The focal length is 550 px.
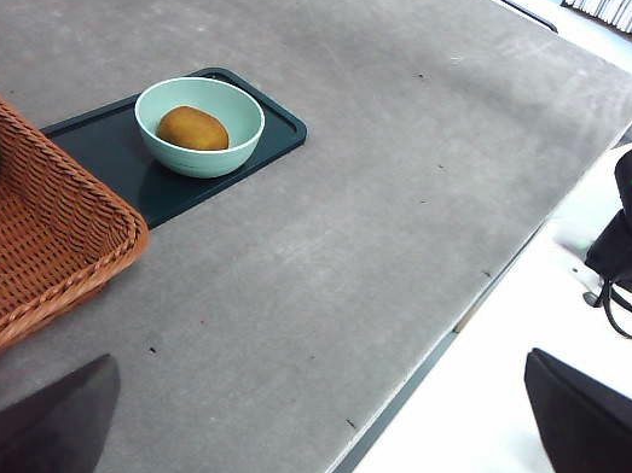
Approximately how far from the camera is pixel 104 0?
29.26 inches

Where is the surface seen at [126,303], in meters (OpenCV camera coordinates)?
(-0.150, 0.053, 0.437)

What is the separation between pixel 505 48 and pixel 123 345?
763mm

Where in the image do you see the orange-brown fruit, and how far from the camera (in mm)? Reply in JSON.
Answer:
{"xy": [192, 128], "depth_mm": 530}

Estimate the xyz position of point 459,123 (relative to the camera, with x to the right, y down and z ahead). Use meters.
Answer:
(0.188, -0.148, 0.714)

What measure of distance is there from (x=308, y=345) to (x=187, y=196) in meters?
0.192

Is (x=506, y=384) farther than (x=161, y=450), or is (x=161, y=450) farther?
(x=506, y=384)

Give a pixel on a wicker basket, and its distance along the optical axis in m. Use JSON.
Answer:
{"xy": [13, 235], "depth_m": 0.449}

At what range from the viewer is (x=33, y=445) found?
92mm

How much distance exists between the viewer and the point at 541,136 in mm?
731

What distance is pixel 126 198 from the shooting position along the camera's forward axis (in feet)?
1.670

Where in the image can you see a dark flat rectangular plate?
(268, 139)

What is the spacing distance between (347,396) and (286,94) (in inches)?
15.82

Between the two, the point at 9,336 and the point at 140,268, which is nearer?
the point at 9,336

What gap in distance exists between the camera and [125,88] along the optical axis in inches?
24.65

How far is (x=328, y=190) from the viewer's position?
57.6 cm

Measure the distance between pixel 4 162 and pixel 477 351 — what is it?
1.431ft

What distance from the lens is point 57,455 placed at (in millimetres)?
99

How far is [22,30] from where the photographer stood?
66.0 centimetres
